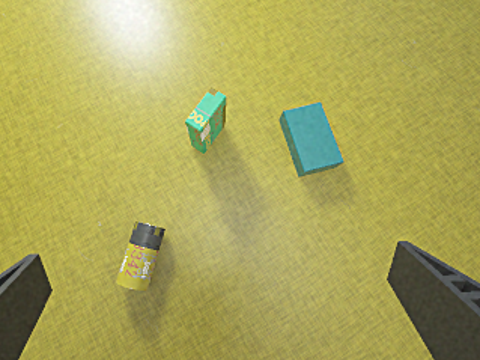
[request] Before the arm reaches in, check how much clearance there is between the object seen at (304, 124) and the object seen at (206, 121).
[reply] 5.3 centimeters
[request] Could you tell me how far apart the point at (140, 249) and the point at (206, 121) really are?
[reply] 11.3 centimeters
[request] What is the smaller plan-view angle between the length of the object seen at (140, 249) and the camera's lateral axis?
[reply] 76 deg
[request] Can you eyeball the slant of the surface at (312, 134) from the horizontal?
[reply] 0 deg
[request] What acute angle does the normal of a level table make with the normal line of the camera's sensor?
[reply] 13 deg
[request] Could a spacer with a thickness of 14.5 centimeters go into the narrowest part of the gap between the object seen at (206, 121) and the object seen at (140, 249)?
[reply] No
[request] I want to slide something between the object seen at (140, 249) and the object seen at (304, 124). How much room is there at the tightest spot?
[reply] 12.8 centimeters
